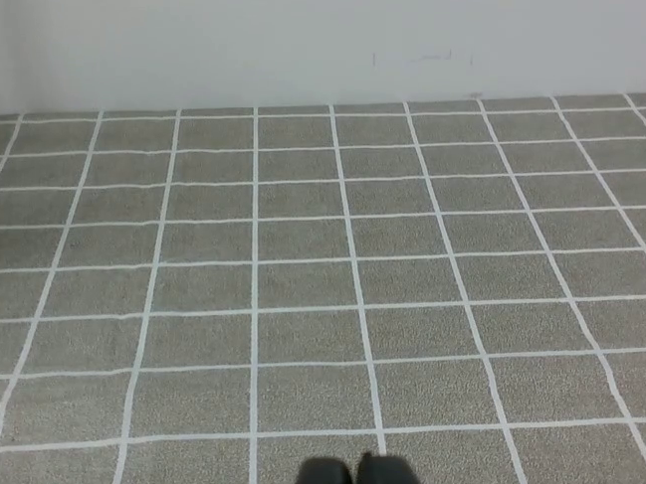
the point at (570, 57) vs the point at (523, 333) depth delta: 7.5 inches
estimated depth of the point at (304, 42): 22.2 inches
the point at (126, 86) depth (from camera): 22.6 inches
